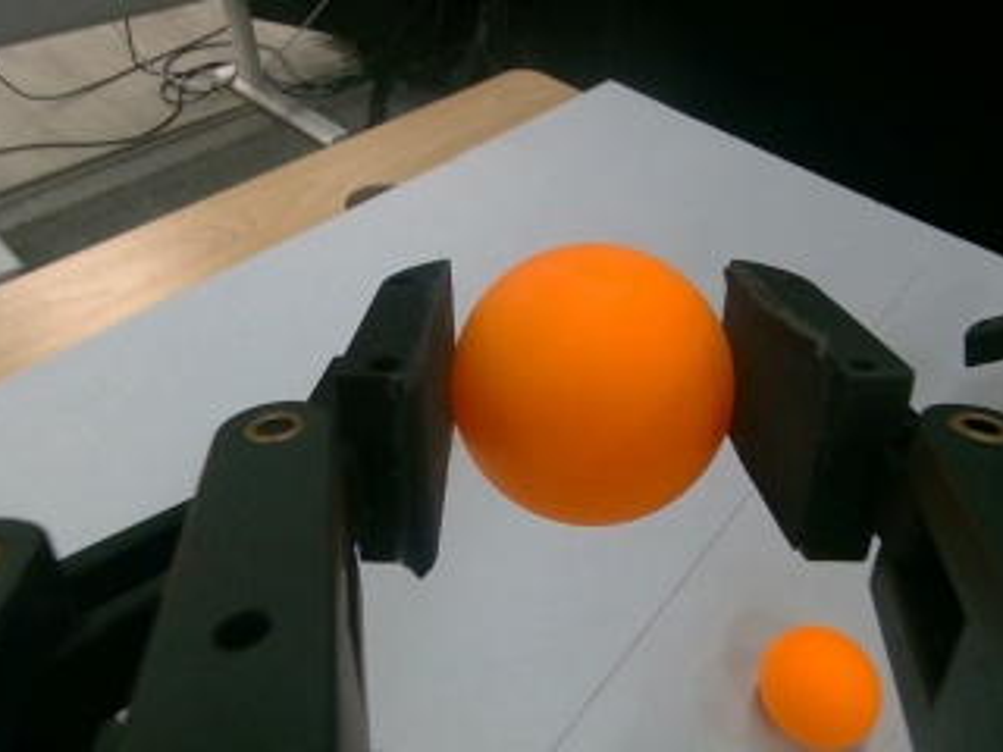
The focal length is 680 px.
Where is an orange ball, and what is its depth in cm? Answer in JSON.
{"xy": [819, 684], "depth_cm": 22.6}
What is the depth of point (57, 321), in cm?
38.4
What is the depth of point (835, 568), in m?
0.297
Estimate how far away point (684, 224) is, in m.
0.467
